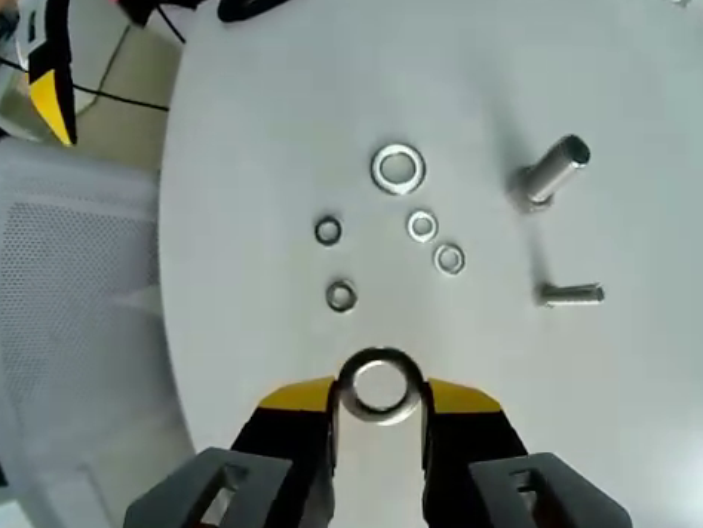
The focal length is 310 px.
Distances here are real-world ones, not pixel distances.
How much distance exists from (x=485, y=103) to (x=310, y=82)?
0.432 feet

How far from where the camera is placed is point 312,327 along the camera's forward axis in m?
0.19

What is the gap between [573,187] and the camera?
17.4cm

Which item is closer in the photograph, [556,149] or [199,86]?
[556,149]

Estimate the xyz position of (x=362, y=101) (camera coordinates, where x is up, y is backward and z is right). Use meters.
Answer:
(0.115, -0.203, 0.007)

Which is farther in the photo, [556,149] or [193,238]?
[193,238]

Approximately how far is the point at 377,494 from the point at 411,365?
0.12 metres

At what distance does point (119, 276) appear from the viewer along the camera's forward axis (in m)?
0.21

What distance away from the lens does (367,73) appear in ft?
0.67

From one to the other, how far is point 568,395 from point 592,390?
2.1 centimetres

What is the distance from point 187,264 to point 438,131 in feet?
0.66

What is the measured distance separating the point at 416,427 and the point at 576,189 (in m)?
0.19

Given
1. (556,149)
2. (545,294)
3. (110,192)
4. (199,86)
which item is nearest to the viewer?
(556,149)

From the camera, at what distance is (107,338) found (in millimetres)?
209

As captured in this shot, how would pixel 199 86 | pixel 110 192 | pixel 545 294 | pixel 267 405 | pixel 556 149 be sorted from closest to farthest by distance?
pixel 267 405 → pixel 556 149 → pixel 545 294 → pixel 110 192 → pixel 199 86

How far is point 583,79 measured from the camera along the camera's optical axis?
0.18 m

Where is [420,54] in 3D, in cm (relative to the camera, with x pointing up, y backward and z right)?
(16.2, -20.1, 5.2)

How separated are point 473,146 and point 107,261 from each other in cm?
29.5

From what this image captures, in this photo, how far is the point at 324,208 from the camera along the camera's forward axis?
197 millimetres

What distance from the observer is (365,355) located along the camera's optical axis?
0.13 metres

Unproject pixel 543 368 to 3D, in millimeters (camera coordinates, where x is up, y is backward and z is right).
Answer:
(-68, -165, 120)

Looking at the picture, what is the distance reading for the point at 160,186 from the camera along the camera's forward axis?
0.22 metres

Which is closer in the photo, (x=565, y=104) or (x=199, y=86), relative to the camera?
(x=565, y=104)
